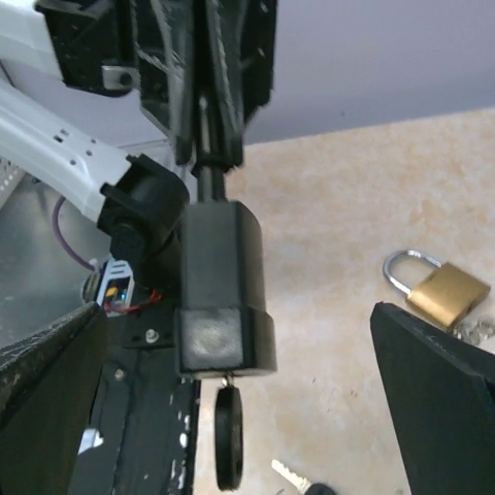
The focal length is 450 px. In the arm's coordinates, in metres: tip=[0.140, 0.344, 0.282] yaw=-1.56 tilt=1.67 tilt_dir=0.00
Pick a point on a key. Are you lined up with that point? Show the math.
Key: at (281, 469)
Where the gripper would land if lowered vertically: (243, 312)
Error right in the picture: about -0.012 m (measured parallel to the ground, though from here the point appears right of the landing spot)
Error up in the picture: about 0.045 m (measured parallel to the ground, though from here the point appears below the landing spot)
Picture right, in the arm's axes = (cos(yaw), sin(yaw)) = (cos(-1.56), sin(-1.56)) = (0.011, -1.000)
Picture up, in the arm's axes = (-sin(yaw), cos(yaw)) = (1.000, 0.011)
Move = error right * picture right + error up * picture up = -0.012 * (0.011, -1.000) + 0.045 * (1.000, 0.011) = (0.045, 0.012) m
Target = tip + move = (0.140, 0.344) + (0.045, 0.012) = (0.185, 0.356) m
Length of the move = sqrt(0.045^2 + 0.012^2) = 0.047 m
Lined up (within 0.02 m)? 0.047 >= 0.02, so no
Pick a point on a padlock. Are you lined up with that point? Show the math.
Padlock: at (450, 291)
Where the gripper would land if lowered vertically: (243, 312)
Error right in the picture: about 0.163 m
Error up in the picture: about 0.192 m
Picture right, in the arm's axes = (cos(yaw), sin(yaw)) = (cos(-1.56), sin(-1.56)) = (0.011, -1.000)
Picture up, in the arm's axes = (-sin(yaw), cos(yaw)) = (1.000, 0.011)
Move = error right * picture right + error up * picture up = 0.163 * (0.011, -1.000) + 0.192 * (1.000, 0.011) = (0.194, -0.161) m
Target = tip + move = (0.140, 0.344) + (0.194, -0.161) = (0.334, 0.183) m
Length of the move = sqrt(0.194^2 + (-0.161)^2) = 0.252 m
Lined up (within 0.02 m)? 0.252 >= 0.02, so no
